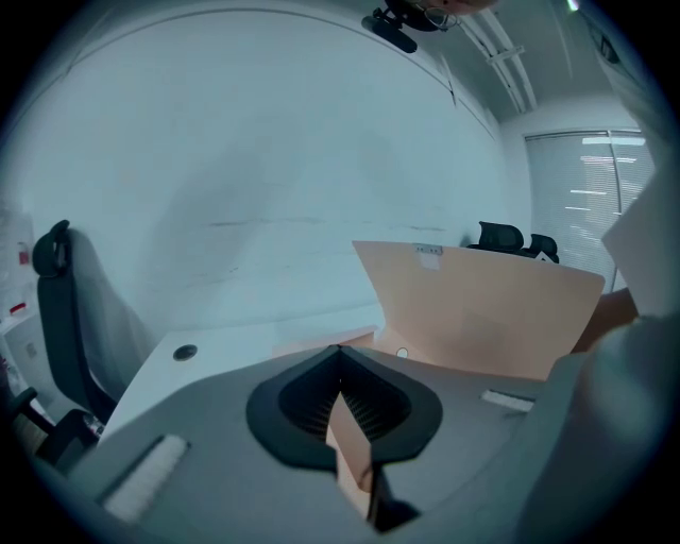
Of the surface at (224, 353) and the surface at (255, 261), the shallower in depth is the surface at (224, 353).
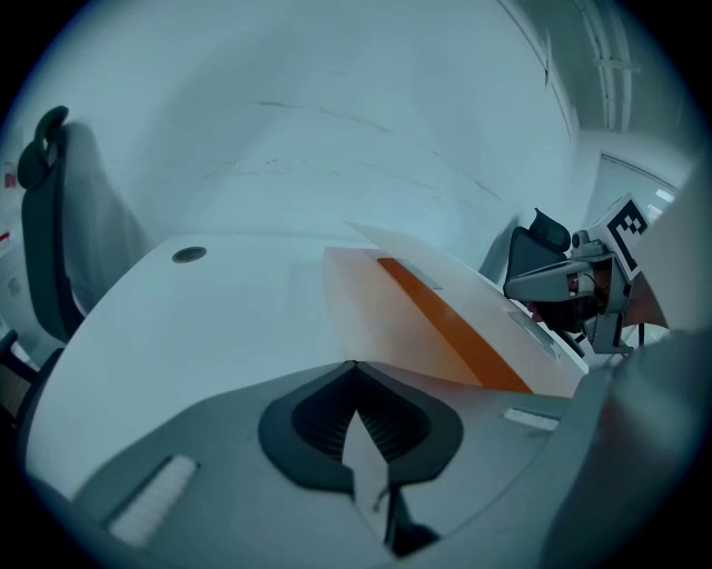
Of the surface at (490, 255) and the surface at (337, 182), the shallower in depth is the surface at (337, 182).
